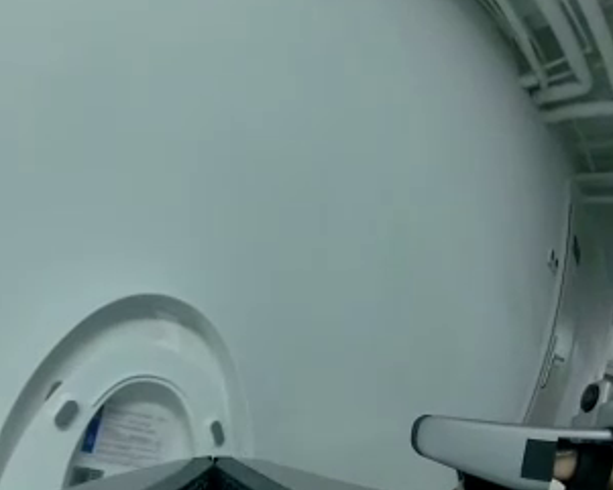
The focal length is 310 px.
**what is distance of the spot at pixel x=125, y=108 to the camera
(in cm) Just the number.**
46.6

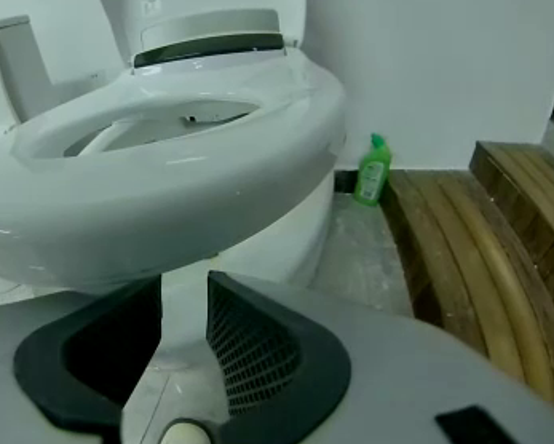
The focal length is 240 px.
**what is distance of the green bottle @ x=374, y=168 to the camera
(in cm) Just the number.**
72.5

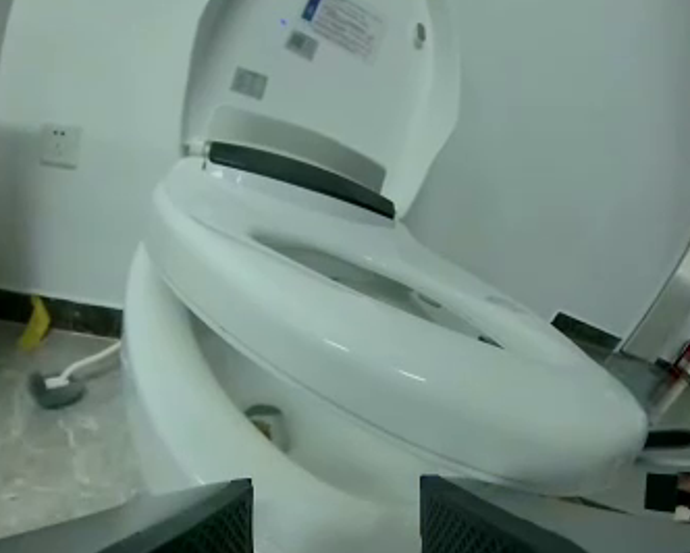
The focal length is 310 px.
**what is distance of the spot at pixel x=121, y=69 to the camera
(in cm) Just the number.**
46.1

